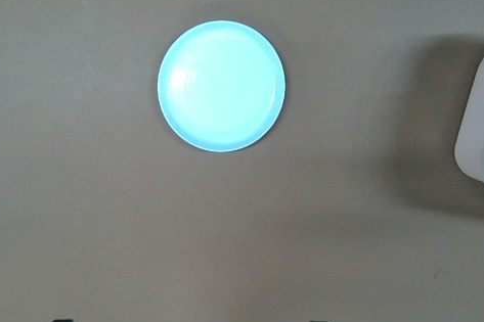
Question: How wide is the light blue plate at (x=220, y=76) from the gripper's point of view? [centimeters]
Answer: approximately 18.4 centimeters

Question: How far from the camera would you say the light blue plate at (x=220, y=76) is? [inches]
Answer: approximately 22.9 inches

